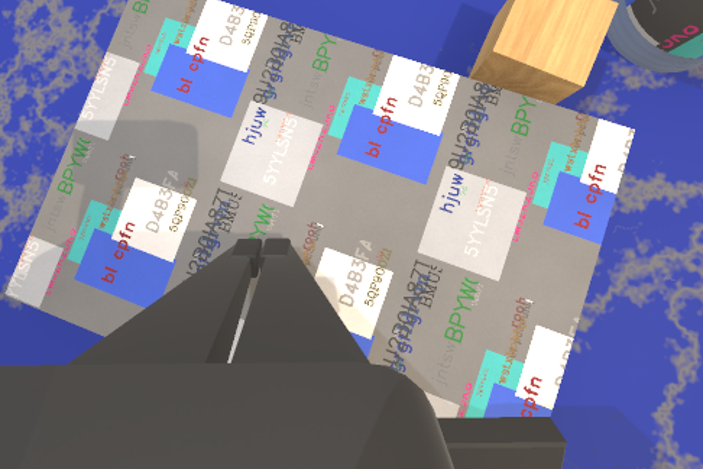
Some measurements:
nearer to end effector the cube vs the book	book
lateral move to align with pixel (284,138) (cm)	right: 0.7
pixel (284,138) above/below tool axis (wrist cam) (cm)	up: 3.8
pixel (284,138) forward offset from fingertips along the gripper's pointing direction (cm)	2.4
